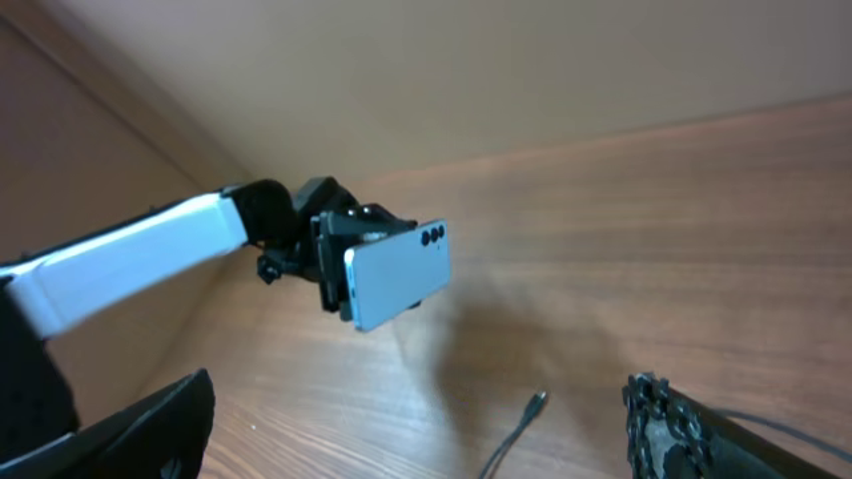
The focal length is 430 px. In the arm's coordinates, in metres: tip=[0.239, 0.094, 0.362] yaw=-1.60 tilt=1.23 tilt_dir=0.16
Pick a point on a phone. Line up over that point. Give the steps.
Phone: at (397, 266)
Where the gripper would land: below the image
Offset right in the image: about -0.116 m
Offset up in the image: about 0.202 m
Image right, in the arm's axes = (cos(yaw), sin(yaw)) = (cos(-1.60), sin(-1.60)) = (-0.029, -1.000)
Image up, in the arm's axes = (-sin(yaw), cos(yaw)) = (1.000, -0.029)
Move = offset right * image right + offset up * image up = -0.116 * (-0.029, -1.000) + 0.202 * (1.000, -0.029) = (0.205, 0.110) m
Target = tip + move = (0.239, 0.094) + (0.205, 0.110) = (0.444, 0.204) m
Length of the move = sqrt(0.205^2 + 0.110^2) = 0.233 m
Lined up before moving (within 0.02 m)? 0.233 >= 0.02, so no
